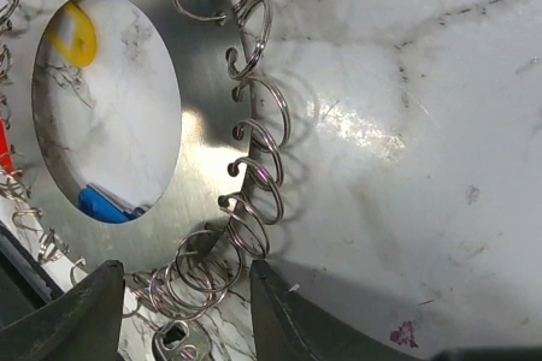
[request] Trading the positions of the silver key seen at (183,344) and the yellow tag seen at (78,52), which of them, the yellow tag seen at (78,52) or the silver key seen at (183,344), moves to the left?
[reply] the silver key
[request] The arm must reach the silver key seen at (183,344), starting from the yellow tag seen at (78,52); which direction across the image is that, right or left?
[reply] right
[request] If the image is revealed gradually from the bottom up, which of the silver key seen at (183,344) or the yellow tag seen at (78,52) appears last?
[reply] the yellow tag
[request] If the picture were mirrored top-to-bottom, would the silver key seen at (183,344) then sit nearer the bottom edge than the yellow tag seen at (78,52)?
[reply] no
